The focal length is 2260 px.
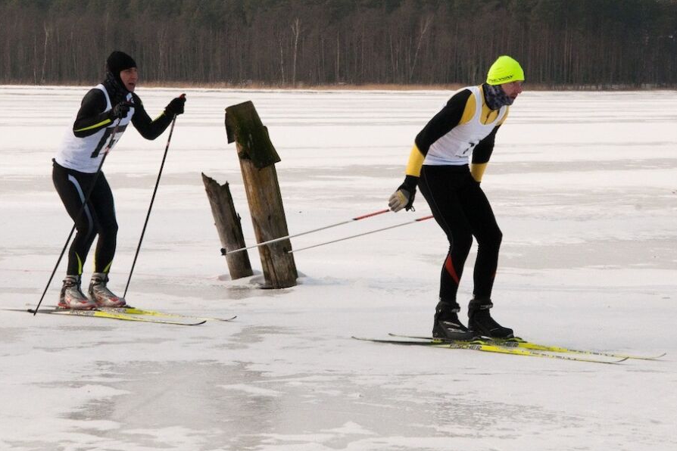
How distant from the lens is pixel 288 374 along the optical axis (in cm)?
971

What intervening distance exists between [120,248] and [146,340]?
6.56m

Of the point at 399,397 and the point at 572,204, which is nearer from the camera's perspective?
the point at 399,397

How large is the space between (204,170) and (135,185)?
422 cm

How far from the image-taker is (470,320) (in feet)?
37.1

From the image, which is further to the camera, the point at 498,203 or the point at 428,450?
the point at 498,203

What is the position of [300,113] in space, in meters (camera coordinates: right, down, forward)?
(-1.14, -3.33, 67.31)

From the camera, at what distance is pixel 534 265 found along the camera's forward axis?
53.7ft

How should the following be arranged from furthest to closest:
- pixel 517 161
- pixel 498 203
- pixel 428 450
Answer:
pixel 517 161, pixel 498 203, pixel 428 450

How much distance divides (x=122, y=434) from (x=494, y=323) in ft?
12.1

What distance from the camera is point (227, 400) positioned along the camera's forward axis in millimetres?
8781

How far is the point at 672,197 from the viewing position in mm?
24562

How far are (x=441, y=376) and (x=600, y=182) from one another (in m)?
18.4

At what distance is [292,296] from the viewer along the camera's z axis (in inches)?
550

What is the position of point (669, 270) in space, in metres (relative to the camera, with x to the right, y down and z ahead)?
(2.31, 0.31, 15.77)

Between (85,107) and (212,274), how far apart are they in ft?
11.9

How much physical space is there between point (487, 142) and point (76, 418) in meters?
3.72

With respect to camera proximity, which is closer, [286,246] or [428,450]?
[428,450]

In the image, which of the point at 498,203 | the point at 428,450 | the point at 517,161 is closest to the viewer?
the point at 428,450

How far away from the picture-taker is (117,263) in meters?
16.3

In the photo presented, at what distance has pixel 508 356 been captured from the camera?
1056cm

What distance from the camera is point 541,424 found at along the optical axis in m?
8.09

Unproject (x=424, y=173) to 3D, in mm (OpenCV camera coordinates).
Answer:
(423, -255, 11125)
